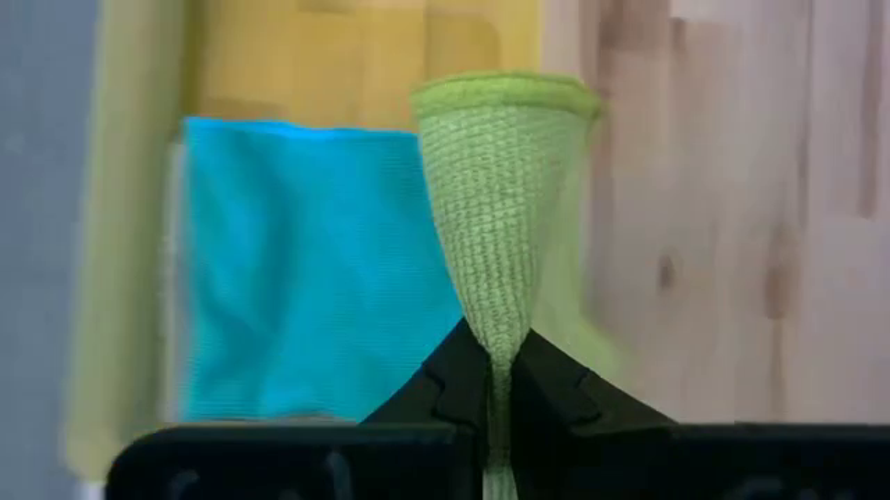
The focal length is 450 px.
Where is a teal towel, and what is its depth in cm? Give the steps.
Pixel: (326, 306)
Edges: (321, 412), (323, 129)
Span in the image = √((323 - 321)² + (412 - 129)²) = 283 px
Physical span ≈ 13.1 cm
Depth = focal length × physical span / span in the image = 450 × 13.1 / 283 = 20.8 cm
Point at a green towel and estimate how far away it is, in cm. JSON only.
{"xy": [505, 120], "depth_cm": 8.8}
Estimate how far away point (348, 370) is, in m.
0.217
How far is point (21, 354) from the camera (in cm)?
24.5
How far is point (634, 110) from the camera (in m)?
0.263
